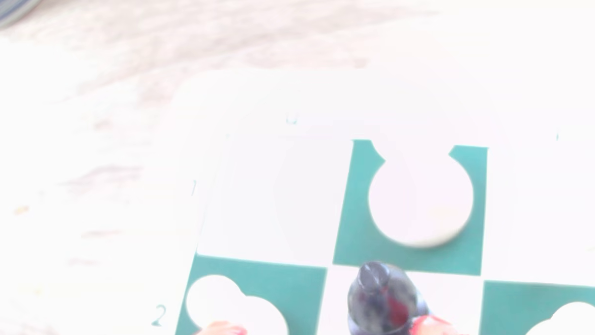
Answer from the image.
(1) Which has more distance from the camera: pixel [69, 255] or pixel [58, 53]?
Solution: Pixel [58, 53] is further.
(2) Which is farther out, pixel [335, 122] or pixel [51, 30]?
Solution: Pixel [51, 30] is further.
(3) Is it pixel [451, 128] or pixel [145, 87] that's farther from the camera?
Solution: Pixel [145, 87].
(4) Work out how far pixel [51, 230] is from pixel [58, 53]. Round it.
Solution: Around 3 inches, point to point.
(5) Depth of pixel [51, 230] from the viewer? Round it.
Solution: Depth: 7 inches.
(6) How much distance lies between pixel [335, 122] and pixel [69, 255], point to point? Round it.
Solution: About 4 inches.
